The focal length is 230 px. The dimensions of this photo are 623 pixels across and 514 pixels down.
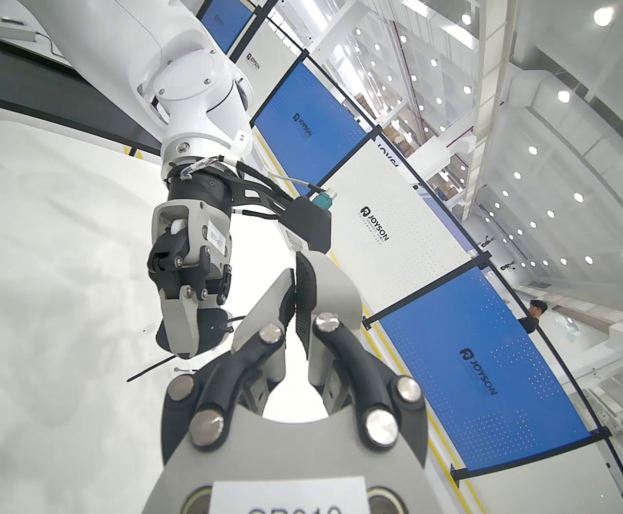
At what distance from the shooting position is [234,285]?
451 mm

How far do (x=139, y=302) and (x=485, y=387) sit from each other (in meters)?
2.149

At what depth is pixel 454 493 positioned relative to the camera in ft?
5.686

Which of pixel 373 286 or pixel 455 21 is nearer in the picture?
pixel 373 286

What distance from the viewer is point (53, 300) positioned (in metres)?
0.241

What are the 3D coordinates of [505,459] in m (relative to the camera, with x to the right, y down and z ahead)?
(1.522, 1.594, 1.612)

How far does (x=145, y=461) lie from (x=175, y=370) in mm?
95

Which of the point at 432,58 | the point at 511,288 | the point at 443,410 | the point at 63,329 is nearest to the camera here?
the point at 63,329

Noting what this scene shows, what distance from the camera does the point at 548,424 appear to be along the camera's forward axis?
147.0 centimetres

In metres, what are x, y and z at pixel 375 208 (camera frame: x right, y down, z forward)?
(0.493, -0.276, 1.640)

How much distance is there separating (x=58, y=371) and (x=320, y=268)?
294 millimetres

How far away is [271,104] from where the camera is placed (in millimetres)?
1914

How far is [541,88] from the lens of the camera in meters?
2.697

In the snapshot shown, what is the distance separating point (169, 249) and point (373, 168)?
5.381 ft

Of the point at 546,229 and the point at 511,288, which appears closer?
the point at 511,288

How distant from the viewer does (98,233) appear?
0.315 metres

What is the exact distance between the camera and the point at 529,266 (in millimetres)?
4964

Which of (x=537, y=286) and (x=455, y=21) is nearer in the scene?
(x=455, y=21)

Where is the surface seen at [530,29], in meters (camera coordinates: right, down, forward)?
(2.531, -2.441, 2.302)

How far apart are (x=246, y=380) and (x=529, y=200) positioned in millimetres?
5983

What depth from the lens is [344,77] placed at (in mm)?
4502

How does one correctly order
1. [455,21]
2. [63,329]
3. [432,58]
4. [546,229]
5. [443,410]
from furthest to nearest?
[546,229] → [432,58] → [455,21] → [443,410] → [63,329]

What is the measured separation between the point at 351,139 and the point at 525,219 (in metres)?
5.053
